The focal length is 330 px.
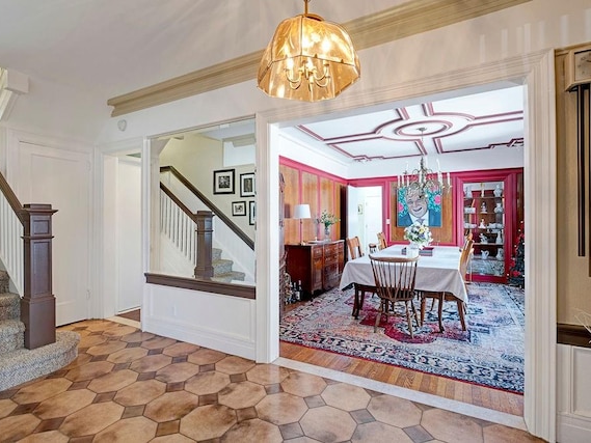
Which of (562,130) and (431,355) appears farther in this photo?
(431,355)

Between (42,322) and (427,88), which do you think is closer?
(427,88)

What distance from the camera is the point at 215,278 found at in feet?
10.9

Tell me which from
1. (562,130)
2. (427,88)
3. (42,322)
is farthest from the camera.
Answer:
(42,322)

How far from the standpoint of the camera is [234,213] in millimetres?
3465

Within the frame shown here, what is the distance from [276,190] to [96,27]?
6.27 ft

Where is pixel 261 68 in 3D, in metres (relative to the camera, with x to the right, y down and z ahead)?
(-0.18, -0.78, 1.68)

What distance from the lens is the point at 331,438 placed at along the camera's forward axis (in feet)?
6.41

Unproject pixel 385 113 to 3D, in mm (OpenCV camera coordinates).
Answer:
(1162, -1391, 4232)

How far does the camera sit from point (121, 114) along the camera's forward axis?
3974mm

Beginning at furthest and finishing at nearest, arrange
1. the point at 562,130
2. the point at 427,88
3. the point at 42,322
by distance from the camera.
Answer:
the point at 42,322 > the point at 427,88 > the point at 562,130

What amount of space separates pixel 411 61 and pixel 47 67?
3.30 m

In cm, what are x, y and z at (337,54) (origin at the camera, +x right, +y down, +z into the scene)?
(19, -77, 151)

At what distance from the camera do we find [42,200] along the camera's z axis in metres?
3.77

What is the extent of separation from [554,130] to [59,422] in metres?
3.52

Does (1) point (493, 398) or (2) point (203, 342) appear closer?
(1) point (493, 398)

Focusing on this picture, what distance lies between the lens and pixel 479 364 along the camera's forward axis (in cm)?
291

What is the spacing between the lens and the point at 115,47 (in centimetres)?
281

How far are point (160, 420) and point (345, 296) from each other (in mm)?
3783

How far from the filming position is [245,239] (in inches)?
128

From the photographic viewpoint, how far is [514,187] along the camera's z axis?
6.64 meters

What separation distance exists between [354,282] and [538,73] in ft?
9.29

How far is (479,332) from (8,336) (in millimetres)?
4633
